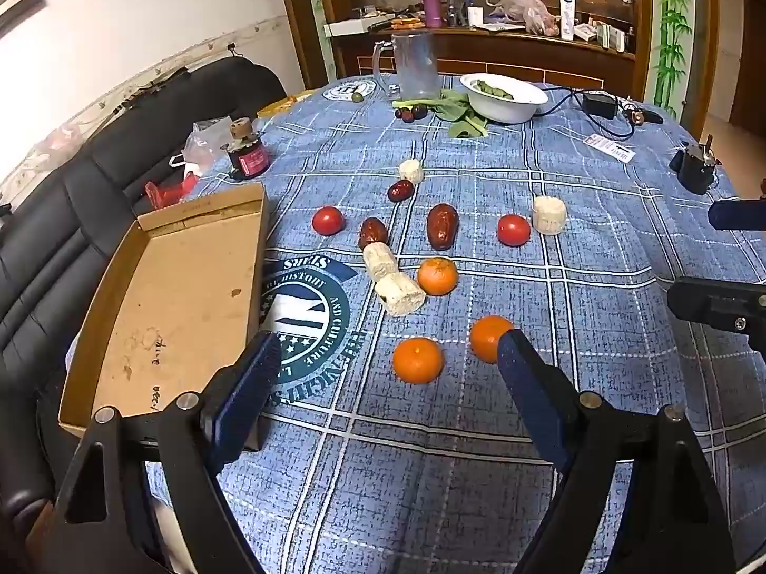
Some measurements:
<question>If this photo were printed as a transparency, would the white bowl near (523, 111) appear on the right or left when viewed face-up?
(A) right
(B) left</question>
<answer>A</answer>
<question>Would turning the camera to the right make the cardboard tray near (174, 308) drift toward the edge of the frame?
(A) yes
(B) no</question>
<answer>A</answer>
